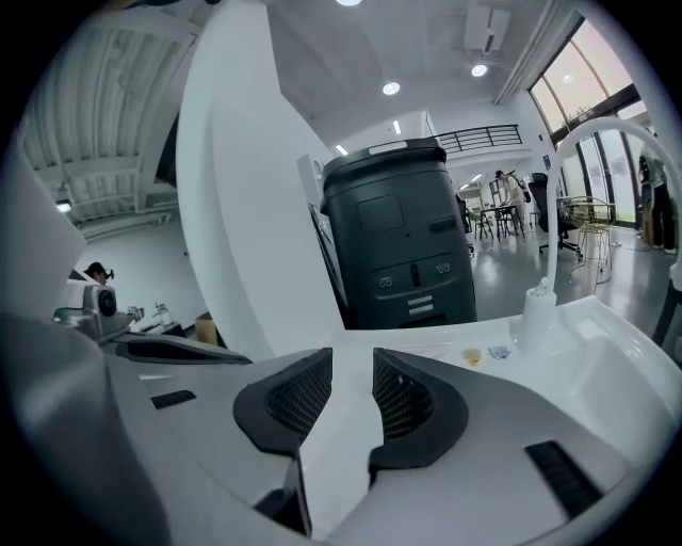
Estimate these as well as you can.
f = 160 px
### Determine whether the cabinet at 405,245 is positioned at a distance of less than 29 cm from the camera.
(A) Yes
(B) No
(B)

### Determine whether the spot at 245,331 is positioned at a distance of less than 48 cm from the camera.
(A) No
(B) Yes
(B)

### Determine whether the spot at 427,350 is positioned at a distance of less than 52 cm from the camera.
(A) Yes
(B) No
(A)

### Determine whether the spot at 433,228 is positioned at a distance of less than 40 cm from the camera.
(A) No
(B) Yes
(A)

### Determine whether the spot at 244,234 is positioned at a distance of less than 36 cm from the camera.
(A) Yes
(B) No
(A)

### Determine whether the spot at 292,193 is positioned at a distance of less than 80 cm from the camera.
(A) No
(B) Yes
(B)

